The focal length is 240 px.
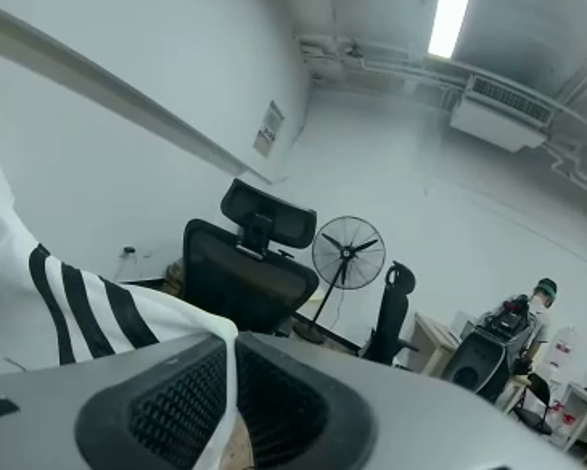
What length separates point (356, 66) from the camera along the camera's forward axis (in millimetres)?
2706

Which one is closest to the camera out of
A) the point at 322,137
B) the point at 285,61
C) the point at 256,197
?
the point at 256,197

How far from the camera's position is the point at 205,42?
4.427ft

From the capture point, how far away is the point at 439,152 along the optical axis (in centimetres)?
289.0

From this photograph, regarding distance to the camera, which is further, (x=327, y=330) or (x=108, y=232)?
(x=327, y=330)

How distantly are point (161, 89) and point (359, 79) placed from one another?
9.159 ft

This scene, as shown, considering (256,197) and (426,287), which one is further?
(426,287)

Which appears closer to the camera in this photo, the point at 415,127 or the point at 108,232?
the point at 108,232

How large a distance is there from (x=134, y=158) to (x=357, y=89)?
306.3 centimetres

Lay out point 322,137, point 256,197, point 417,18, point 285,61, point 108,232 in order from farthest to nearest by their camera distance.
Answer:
point 322,137 > point 285,61 > point 417,18 > point 108,232 > point 256,197

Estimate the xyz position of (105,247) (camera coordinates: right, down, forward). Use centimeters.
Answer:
(-138.7, 11.9, 148.2)

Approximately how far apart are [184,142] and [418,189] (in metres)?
2.731

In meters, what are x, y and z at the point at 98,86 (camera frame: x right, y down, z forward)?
(-1.108, -0.878, 0.981)

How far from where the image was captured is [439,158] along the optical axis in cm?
289.1

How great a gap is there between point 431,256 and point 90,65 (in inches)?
141.30

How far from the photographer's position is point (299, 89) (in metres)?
2.926

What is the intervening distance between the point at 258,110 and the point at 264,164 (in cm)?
72.8

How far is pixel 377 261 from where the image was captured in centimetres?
273.2

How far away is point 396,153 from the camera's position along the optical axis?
3.027 metres

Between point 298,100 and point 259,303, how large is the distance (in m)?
2.910

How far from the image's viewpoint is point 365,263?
277.3 cm

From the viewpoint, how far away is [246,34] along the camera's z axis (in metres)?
1.667

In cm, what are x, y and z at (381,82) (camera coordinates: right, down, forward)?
(126.8, -198.5, 294.0)
